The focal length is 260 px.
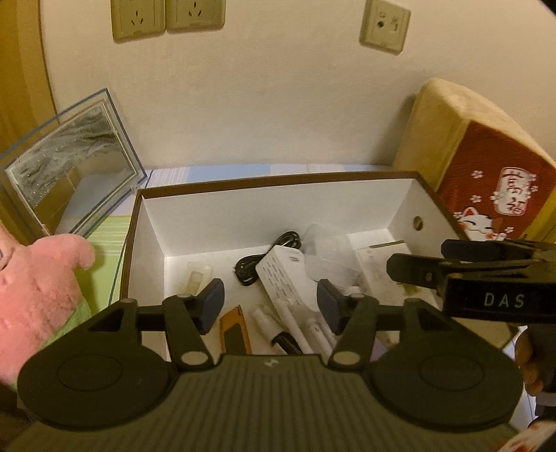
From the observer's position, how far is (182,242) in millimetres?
300

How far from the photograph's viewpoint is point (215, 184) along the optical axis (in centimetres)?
25.2

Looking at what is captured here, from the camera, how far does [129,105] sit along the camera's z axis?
1.120 ft

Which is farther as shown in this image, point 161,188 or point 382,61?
point 382,61

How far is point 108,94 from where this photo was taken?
1.013 feet

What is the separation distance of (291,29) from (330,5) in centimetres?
7.4

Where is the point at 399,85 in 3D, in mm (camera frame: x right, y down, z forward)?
(233, -247, 382)

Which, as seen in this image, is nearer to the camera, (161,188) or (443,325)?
(443,325)

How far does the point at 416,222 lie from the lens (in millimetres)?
314

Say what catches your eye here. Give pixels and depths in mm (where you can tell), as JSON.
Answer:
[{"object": "brown-rimmed white box", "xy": [278, 182], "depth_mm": 265}, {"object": "white power strip", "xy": [278, 271], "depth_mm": 262}, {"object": "pink star plush", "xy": [38, 289]}, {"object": "red lucky-cat cushion", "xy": [487, 181], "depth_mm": 253}, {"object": "black cable", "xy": [257, 257]}]

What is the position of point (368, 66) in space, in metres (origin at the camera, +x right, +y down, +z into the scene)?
(0.163, -0.258, 0.354)

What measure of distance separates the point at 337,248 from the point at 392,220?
0.12m

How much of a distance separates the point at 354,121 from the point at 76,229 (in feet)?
1.62

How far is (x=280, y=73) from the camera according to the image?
0.35 m

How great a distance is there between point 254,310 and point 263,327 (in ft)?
0.08

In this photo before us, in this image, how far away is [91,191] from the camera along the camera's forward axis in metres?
0.32

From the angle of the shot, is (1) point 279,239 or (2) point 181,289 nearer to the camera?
(2) point 181,289

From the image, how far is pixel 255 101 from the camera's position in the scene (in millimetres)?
384
